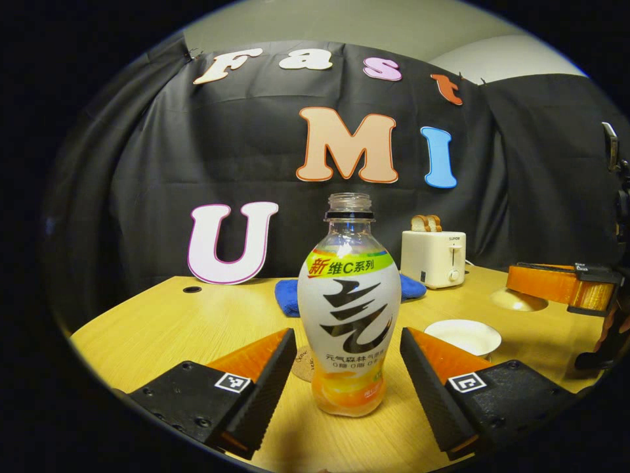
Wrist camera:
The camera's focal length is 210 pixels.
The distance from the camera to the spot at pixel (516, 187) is 57.3cm.
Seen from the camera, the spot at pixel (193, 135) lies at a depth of 57.2cm.
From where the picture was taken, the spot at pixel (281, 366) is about 10.1cm away.
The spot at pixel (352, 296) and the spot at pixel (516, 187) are 100.3cm apart.
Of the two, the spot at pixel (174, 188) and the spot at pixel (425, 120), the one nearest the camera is the spot at pixel (174, 188).
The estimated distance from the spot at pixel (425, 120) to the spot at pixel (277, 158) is 65.9cm.
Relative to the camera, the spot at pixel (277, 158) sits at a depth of 65.0cm.
